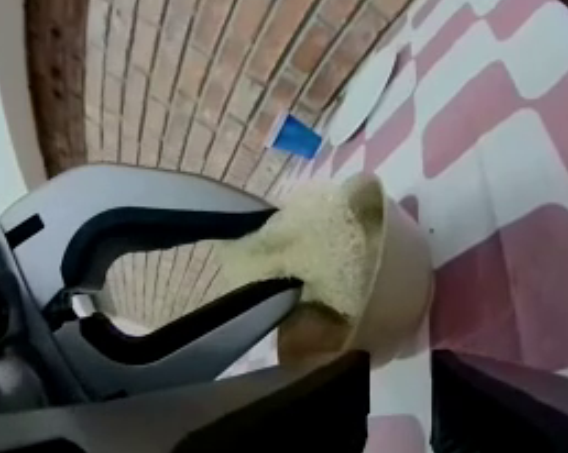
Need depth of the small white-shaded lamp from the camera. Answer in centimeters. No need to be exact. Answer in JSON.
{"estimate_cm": null}

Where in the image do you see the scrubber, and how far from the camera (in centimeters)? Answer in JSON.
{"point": [315, 236], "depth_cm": 15}

